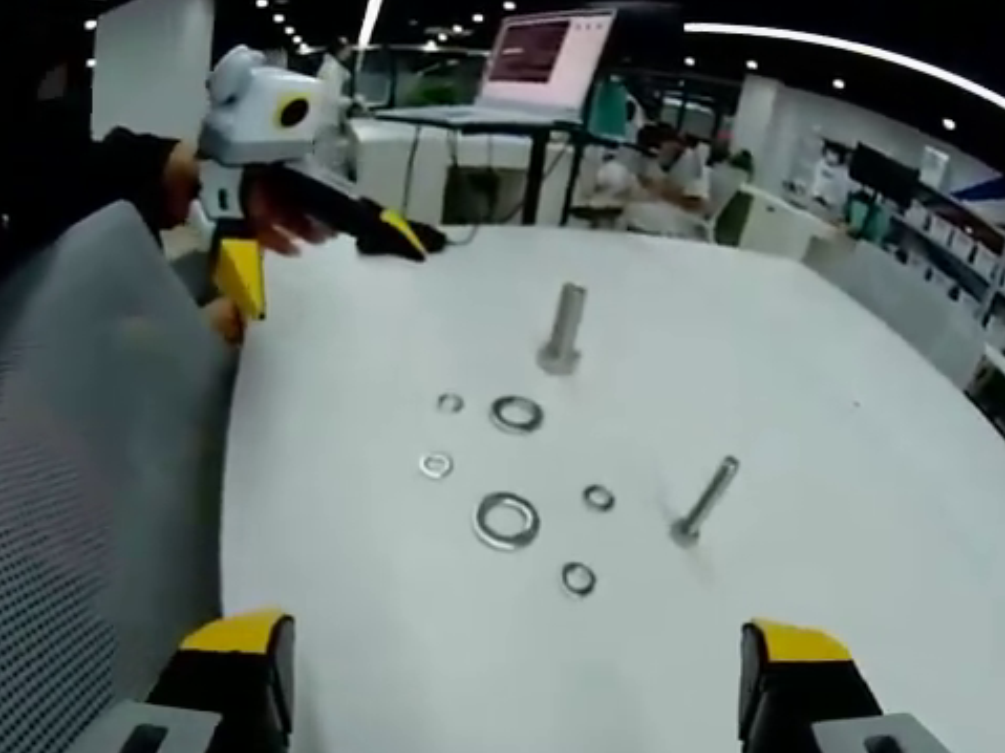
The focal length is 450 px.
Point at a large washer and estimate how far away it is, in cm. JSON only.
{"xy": [504, 521], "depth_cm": 23.2}
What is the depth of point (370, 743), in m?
0.139
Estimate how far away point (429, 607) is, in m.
0.190
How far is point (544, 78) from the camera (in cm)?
64.1
